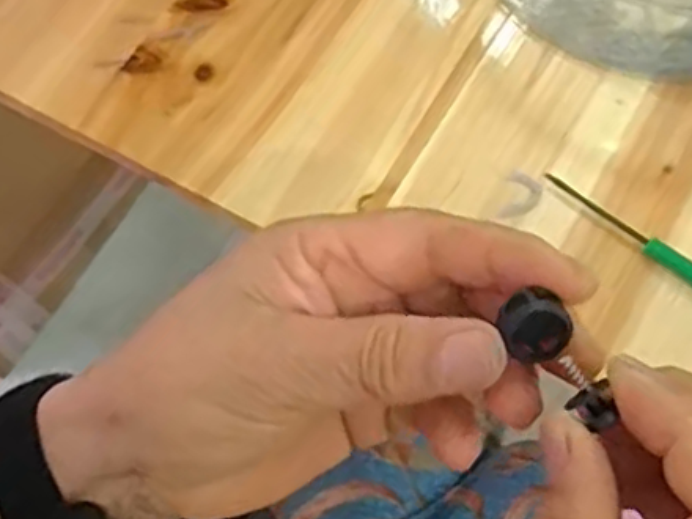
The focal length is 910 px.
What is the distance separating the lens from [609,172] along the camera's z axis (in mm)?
374

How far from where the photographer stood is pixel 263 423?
9.20 inches

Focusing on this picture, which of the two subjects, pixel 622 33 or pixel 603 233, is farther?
pixel 622 33

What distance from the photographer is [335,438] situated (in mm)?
265

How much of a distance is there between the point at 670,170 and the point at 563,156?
0.147ft

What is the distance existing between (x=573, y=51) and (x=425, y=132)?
0.258 feet

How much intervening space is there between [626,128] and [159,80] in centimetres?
20.7

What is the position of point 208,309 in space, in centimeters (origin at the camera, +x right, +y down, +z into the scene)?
(-3.6, 1.3, 24.2)

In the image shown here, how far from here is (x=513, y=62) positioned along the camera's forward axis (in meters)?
0.402

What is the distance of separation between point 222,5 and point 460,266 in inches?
9.81

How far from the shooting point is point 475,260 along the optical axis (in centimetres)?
22.8

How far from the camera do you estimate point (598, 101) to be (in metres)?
0.389

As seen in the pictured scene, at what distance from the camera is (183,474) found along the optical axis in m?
0.247

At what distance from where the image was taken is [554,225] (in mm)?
364

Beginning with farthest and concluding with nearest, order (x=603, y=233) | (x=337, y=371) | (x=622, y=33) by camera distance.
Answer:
(x=622, y=33)
(x=603, y=233)
(x=337, y=371)

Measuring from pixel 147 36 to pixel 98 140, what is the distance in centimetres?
5.9

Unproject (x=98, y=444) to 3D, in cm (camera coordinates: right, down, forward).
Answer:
(-6.6, 5.0, 24.9)

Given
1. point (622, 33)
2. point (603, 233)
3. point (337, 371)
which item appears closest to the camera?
point (337, 371)

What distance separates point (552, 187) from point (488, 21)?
0.299 ft

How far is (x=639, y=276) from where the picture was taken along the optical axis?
35.2 cm

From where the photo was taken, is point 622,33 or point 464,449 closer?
point 464,449

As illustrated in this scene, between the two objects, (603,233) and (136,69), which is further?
(136,69)

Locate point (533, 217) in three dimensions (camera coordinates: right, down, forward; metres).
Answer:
(0.077, -0.017, 0.367)
